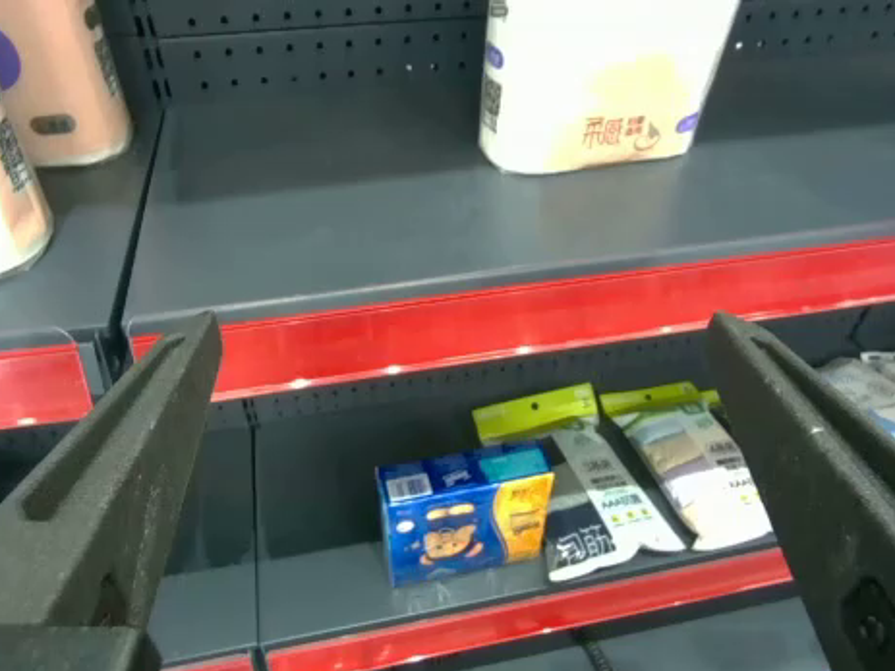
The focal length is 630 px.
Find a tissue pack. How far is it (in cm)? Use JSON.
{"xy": [594, 87], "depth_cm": 40.2}
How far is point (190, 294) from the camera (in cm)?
34.0
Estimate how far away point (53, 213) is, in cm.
41.4
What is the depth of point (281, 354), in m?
0.341
